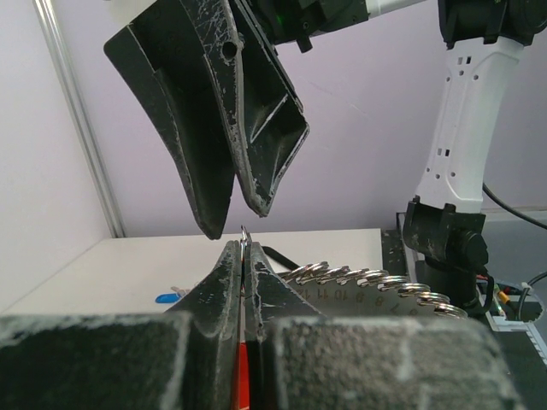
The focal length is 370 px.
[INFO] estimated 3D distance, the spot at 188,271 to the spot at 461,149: 522 mm
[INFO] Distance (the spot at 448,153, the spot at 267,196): 354 mm
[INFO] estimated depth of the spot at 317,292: 143 mm
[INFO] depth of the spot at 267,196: 169 mm
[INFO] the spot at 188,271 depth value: 727 mm
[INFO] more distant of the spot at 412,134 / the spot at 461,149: the spot at 412,134
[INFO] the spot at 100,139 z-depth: 913 mm
